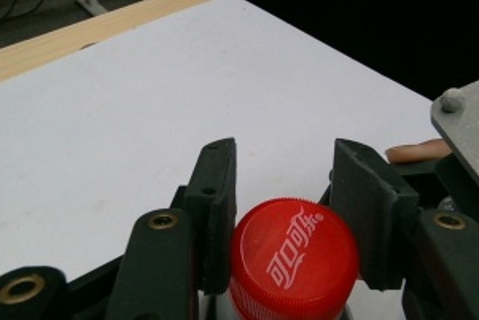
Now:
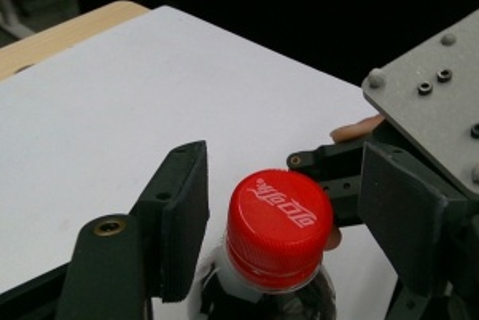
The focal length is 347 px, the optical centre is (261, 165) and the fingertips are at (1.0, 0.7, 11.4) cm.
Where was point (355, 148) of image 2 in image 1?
[413, 175]
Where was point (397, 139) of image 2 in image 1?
[466, 180]
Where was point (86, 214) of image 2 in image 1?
[123, 196]
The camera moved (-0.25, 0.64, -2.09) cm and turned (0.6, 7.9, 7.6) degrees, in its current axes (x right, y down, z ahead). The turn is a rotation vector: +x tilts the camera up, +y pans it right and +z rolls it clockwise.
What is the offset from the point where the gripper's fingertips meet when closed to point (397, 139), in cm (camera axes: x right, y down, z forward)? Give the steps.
Same point in image 1: (466, 180)
Lens distortion: too large to triangulate
Depth by eye ≈ 12.5 cm
Right of the camera = (x − centre x) × depth / focal length = (397 − 261) × 12.5 / 347 = 4.9 cm
Down from the camera = (y − centre y) × depth / focal length = (139 − 165) × 12.5 / 347 = -0.9 cm
From the fingertips = (right, down, depth) − fingertips = (4.9, -0.9, 12.5) − (1.0, 0.7, 11.4) = (3.9, -1.6, 1.1) cm
Would closing now pinch that exact spot? no
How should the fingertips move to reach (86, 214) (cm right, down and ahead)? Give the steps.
Same point in image 1: (123, 196)
Lens distortion: small
Corrected for the turn = (123, 196) rotated by (-0.6, -7.9, -7.6) degrees = (70, 224)
Parallax in x = 70 − 86 = -16 px
Pixels from centre = 70 − 261 = -191 px
Depth = (focal length × move right − pixels from centre × move ahead) / parallax = (347 × (-0.25) − (-191) × (-2.09)) / (-16) = (-86.75 − 399.19) / (-16) = -485.94 / (-16) = 30.4 cm
Right of the camera = (x − centre x) × depth / focal length = (86 − 261) × 30.4 / 347 = -15.3 cm
Down from the camera = (y − centre y) × depth / focal length = (214 − 165) × 30.4 / 347 = 4.3 cm
From the fingertips = (right, down, depth) − fingertips = (-15.3, 4.3, 30.4) − (1.0, 0.7, 11.4) = (-16.3, 3.6, 19.0) cm
Would closing now pinch that exact spot? no
